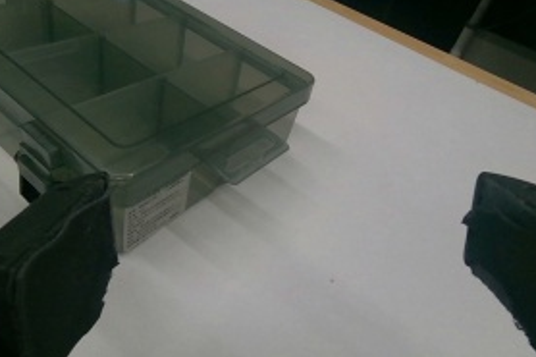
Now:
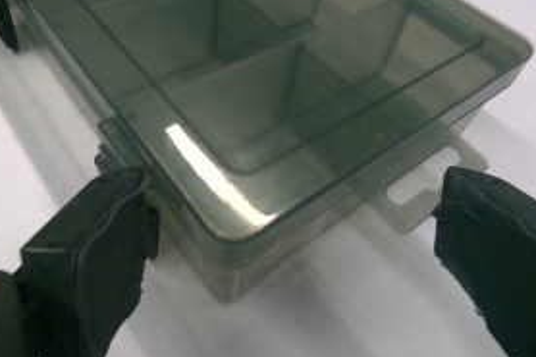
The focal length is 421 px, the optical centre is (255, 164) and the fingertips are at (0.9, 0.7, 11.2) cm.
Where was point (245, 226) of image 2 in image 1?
[127, 172]
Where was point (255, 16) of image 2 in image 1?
[131, 61]
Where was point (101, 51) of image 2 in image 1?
[18, 80]
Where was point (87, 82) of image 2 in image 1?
[9, 101]
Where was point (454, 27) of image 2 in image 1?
[266, 67]
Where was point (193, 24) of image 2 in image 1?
[85, 68]
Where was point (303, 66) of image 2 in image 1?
[168, 93]
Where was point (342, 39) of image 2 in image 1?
[193, 76]
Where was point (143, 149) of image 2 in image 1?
[57, 138]
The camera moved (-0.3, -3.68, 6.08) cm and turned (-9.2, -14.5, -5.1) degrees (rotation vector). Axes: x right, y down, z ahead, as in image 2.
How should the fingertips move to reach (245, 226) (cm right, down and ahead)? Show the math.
Same point in image 1: (127, 172)
Lens distortion: small
Corrected for the turn = (127, 172) rotated by (9.2, 14.5, 5.1) degrees = (239, 98)
Shift in y = 98 − 226 = -128 px
Pixels from centre = 98 − 164 = -66 px
Depth = (focal length × move down − pixels from centre × move ahead) ÷ shift = (421 × (-3.68) − (-66) × 6.08) ÷ (-128) = (-1549.28 − (-401.28)) ÷ (-128) = -1148 ÷ (-128) = 9.0 cm
Right of the camera = (x − centre x) × depth ÷ focal length = (245 − 255) × 9.0 ÷ 421 = -0.2 cm
Down from the camera = (y − centre y) × depth ÷ focal length = (226 − 164) × 9.0 ÷ 421 = 1.3 cm
From the fingertips = (right, down, depth) − fingertips = (-0.2, 1.3, 9.0) − (0.9, 0.7, 11.2) = (-1.1, 0.6, -2.2) cm
Would closing now pinch that exact spot? yes
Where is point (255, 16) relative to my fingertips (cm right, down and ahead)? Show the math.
Same point in image 1: (131, 61)
Lens distortion: small
Corrected for the turn = (131, 61) rotated by (9.2, 14.5, 5.1) degrees = (250, -15)
Shift in y = -15 − 16 = -31 px
Pixels from centre = -15 − 164 = -179 px
Depth = (focal length × move down − pixels from centre × move ahead) ÷ shift = (421 × (-3.68) − (-179) × 6.08) ÷ (-31) = (-1549.28 − (-1088.32)) ÷ (-31) = -460.96 ÷ (-31) = 14.9 cm
Right of the camera = (x − centre x) × depth ÷ focal length = (255 − 255) × 14.9 ÷ 421 = 0.0 cm
Down from the camera = (y − centre y) × depth ÷ focal length = (16 − 164) × 14.9 ÷ 421 = -5.2 cm
From the fingertips = (right, down, depth) − fingertips = (0.0, -5.2, 14.9) − (0.9, 0.7, 11.2) = (-0.9, -5.9, 3.7) cm
Would closing now pinch that exact spot? no
